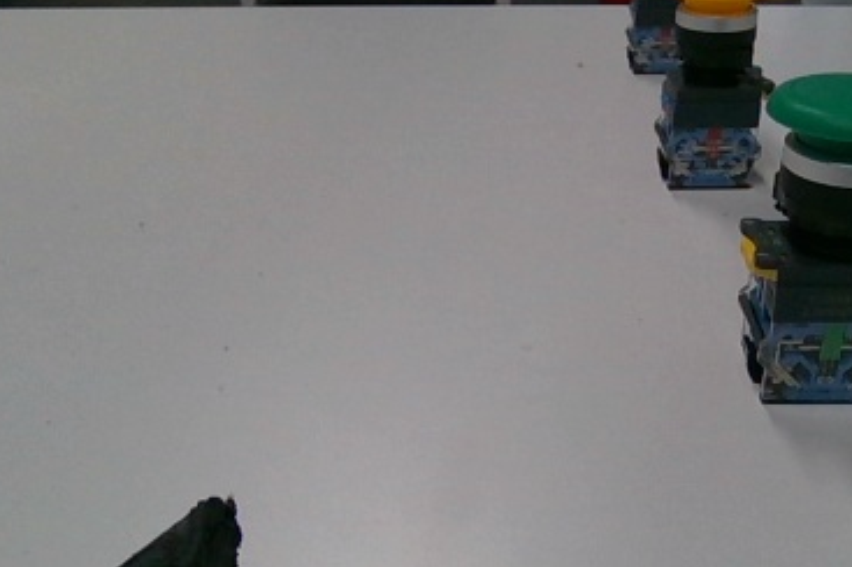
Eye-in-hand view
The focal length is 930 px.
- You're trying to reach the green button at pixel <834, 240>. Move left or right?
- right
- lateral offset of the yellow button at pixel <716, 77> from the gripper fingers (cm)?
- right: 5.8 cm
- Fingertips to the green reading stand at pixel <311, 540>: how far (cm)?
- no green reading stand visible
